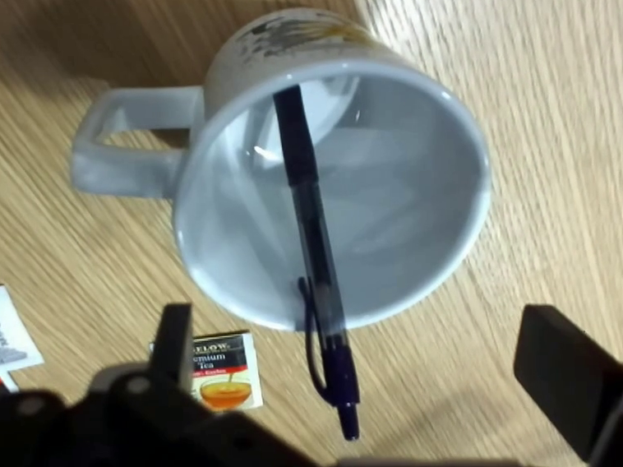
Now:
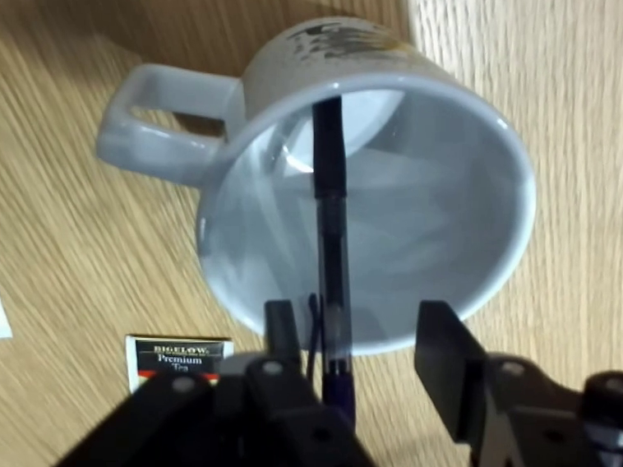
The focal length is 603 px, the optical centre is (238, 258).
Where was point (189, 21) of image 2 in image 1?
[145, 41]
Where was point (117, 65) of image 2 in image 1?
[88, 93]
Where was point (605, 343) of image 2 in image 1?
[617, 273]
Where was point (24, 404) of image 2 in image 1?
hidden
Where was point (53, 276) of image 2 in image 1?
[69, 300]
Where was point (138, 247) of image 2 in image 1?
[143, 259]
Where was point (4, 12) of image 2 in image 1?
out of view
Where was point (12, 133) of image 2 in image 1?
[5, 174]
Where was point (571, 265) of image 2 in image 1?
[566, 203]
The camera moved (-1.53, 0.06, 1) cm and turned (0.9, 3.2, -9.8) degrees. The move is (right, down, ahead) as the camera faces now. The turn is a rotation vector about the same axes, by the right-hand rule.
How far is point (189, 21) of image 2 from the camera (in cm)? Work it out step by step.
Same point in image 1: (145, 41)
Lens distortion: small
Corrected for the turn = (145, 41) rotated by (-0.9, -3.2, 9.8) degrees = (149, 34)
Disparity in x = 149 - 189 = -40 px
Pixels from centre = 149 - 238 = -89 px
Depth = (focal length × move right - pixels from centre × move ahead) / disparity = (603 × (-1.53) - (-89) × 1) / (-40) = (-922.59 - (-89)) / (-40) = -833.59 / (-40) = 20.8 cm
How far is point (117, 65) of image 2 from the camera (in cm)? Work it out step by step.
Same point in image 1: (88, 93)
Lens distortion: small
Corrected for the turn = (88, 93) rotated by (-0.9, -3.2, 9.8) degrees = (83, 75)
Disparity in x = 83 - 117 = -34 px
Pixels from centre = 83 - 238 = -155 px
Depth = (focal length × move right - pixels from centre × move ahead) / disparity = (603 × (-1.53) - (-155) × 1) / (-34) = (-922.59 - (-155)) / (-34) = -767.59 / (-34) = 22.6 cm
